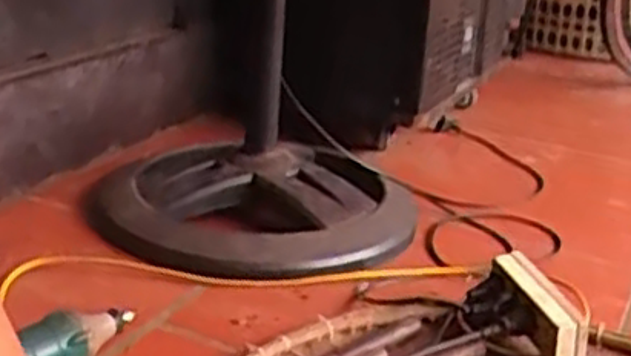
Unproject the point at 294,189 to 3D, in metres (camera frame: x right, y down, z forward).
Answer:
(-0.026, 0.014, 1.160)

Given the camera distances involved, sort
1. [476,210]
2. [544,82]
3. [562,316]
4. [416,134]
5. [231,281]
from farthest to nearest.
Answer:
[544,82] → [416,134] → [476,210] → [231,281] → [562,316]

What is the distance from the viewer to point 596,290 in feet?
3.590

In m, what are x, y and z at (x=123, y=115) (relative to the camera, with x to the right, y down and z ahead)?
(-0.277, -0.090, 1.356)

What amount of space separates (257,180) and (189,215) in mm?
94

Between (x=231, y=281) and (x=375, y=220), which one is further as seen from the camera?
(x=375, y=220)

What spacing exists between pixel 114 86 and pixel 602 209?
70.7 centimetres

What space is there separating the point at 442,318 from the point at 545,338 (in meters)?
0.099

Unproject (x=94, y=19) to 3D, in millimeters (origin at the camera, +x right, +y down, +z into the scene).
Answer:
(-315, -226, 1328)

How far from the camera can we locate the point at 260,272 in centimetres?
103.3

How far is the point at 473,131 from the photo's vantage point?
1.642 metres

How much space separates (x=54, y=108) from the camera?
1194 mm

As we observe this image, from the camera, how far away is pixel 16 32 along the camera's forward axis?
3.857 ft

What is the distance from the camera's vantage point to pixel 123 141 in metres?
1.335

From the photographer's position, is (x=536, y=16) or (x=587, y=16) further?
(x=536, y=16)

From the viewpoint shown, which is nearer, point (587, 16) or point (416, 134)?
point (416, 134)

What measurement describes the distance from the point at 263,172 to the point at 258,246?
0.501 ft

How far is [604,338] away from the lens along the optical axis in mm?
936

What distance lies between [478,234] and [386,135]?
285mm

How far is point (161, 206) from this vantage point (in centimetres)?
113.2

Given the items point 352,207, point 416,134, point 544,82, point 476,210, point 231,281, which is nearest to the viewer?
point 231,281

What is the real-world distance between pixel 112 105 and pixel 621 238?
2.331ft

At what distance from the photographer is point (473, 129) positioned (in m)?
1.653
